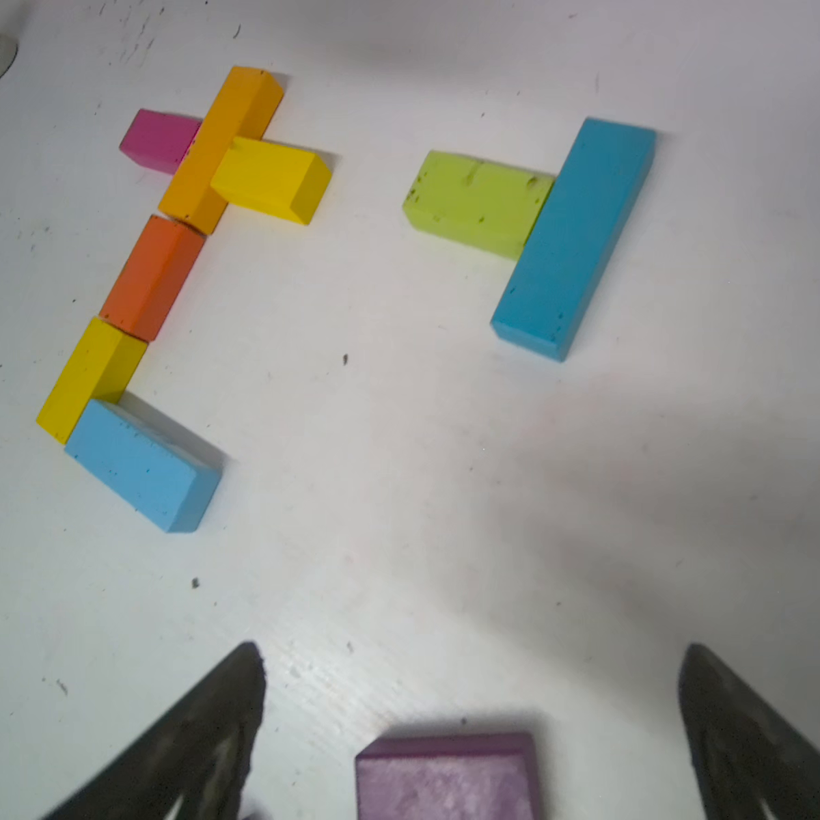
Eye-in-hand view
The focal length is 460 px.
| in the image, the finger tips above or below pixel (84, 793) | above |
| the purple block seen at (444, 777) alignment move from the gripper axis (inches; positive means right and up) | (-0.2, -2.9) |
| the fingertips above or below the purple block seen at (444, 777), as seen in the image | above |
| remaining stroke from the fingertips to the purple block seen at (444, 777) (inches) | 0.7 |
